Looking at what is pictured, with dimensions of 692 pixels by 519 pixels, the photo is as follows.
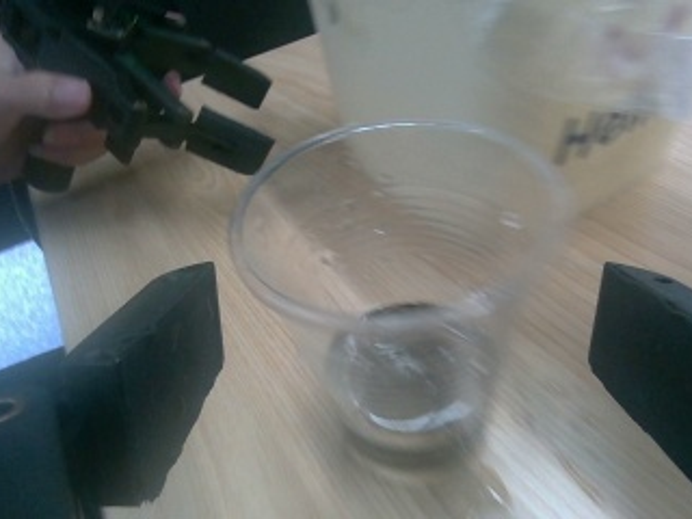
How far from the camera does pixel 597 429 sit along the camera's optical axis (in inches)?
5.95

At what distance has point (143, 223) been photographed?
282 mm

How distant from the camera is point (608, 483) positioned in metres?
0.139

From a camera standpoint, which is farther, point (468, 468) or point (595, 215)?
point (595, 215)

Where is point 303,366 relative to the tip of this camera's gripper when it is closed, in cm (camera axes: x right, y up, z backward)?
(-3.0, -3.6, -7.6)

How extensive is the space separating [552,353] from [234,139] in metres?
0.177

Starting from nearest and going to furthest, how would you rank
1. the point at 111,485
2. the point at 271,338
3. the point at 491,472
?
the point at 111,485 < the point at 491,472 < the point at 271,338

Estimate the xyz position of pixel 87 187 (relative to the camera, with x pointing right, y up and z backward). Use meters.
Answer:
(-0.175, 0.049, -0.325)

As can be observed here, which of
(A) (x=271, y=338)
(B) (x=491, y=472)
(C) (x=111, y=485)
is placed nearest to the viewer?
(C) (x=111, y=485)

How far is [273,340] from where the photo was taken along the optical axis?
0.658ft

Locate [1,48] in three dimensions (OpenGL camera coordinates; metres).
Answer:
(-0.165, 0.101, -0.231)

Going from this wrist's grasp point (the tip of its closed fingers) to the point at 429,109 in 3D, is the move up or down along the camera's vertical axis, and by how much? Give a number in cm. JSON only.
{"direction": "up", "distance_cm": 7.3}

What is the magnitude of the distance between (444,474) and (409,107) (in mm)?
157

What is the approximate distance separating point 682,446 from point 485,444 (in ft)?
0.283

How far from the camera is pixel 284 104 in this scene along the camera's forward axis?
36.7cm

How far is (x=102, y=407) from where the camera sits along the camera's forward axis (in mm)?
63

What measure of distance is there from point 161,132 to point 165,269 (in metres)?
0.069

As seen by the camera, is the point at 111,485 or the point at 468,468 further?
the point at 468,468

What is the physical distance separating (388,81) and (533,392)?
0.496ft

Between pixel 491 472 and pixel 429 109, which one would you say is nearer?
pixel 491 472

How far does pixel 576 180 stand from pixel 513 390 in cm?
9.6

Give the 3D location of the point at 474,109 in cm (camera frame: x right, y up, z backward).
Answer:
(5.1, 5.9, -18.3)

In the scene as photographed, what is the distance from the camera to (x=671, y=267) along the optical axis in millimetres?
192

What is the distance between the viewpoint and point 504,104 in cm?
17.0

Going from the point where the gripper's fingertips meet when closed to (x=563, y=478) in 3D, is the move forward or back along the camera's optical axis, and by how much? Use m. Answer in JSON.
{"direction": "forward", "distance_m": 0.031}

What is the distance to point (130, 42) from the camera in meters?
0.247

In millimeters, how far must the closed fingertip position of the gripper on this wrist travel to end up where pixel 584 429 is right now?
92
